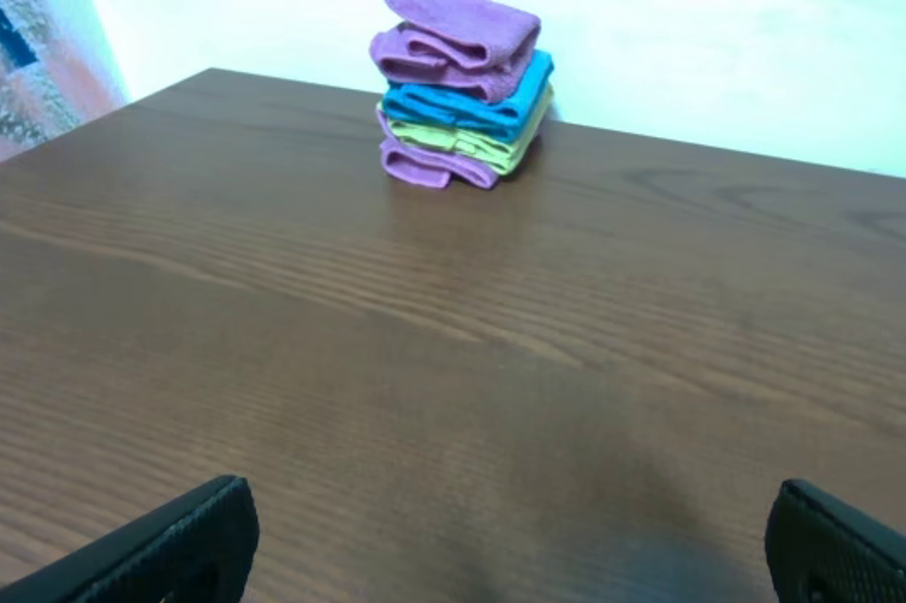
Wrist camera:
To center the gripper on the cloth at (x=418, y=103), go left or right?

left

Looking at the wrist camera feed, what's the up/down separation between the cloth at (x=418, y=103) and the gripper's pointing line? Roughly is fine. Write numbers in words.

two centimetres up

